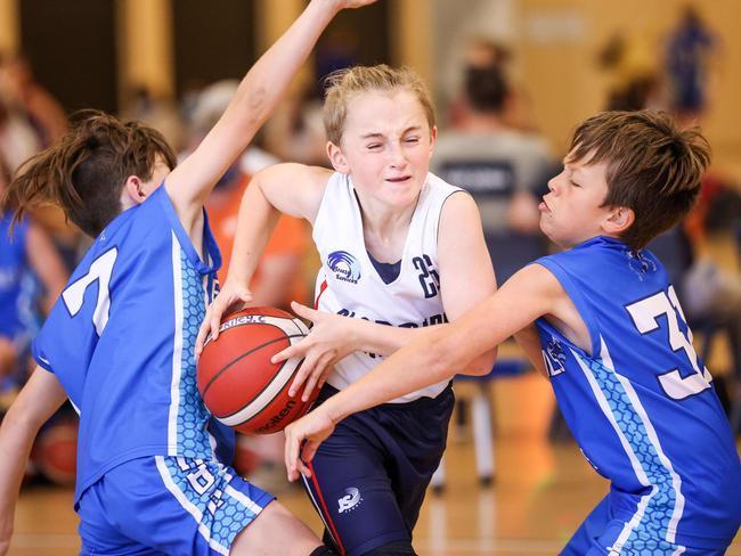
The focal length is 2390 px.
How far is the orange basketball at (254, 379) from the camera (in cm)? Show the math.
Opposite edges: (255, 307), (255, 434)
True size ≈ 30.0 cm
Size in pixels = 434 - 307 = 127 px
Depth = focal length · true size / size in pixels = 2390 · 30.0 / 127 = 564.6 cm
